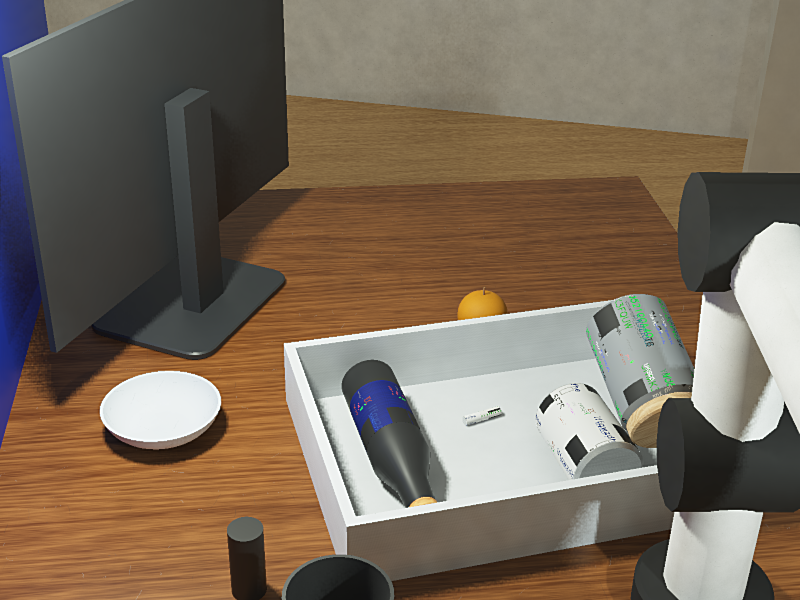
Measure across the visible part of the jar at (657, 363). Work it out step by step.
Real size ≈ 8.3 cm
Opposite edges: (606, 384), (686, 353)
Apparent size = √((686 − 606)² + (384 − 353)²) = 86 px
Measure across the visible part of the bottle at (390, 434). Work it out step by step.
Real size ≈ 5.7 cm
Opposite edges: (364, 445), (417, 424)
Apparent size = √((417 − 364)² + (445 − 424)²) = 57 px
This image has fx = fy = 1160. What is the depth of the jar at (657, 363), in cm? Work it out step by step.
Distance from the camera = focal length × real size / apparent size = 1160 × 8.3 / 86 = 112.0 cm
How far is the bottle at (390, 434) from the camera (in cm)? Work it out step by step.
Distance from the camera = focal length × real size / apparent size = 1160 × 5.7 / 57 = 116.0 cm
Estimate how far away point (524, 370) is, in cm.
135.3
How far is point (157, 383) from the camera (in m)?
1.285
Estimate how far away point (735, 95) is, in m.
3.606
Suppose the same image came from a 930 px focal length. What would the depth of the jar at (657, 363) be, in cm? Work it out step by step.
Distance from the camera = focal length × real size / apparent size = 930 × 8.3 / 86 = 89.8 cm
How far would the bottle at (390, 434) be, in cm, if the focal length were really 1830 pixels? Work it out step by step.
Distance from the camera = focal length × real size / apparent size = 1830 × 5.7 / 57 = 183.0 cm
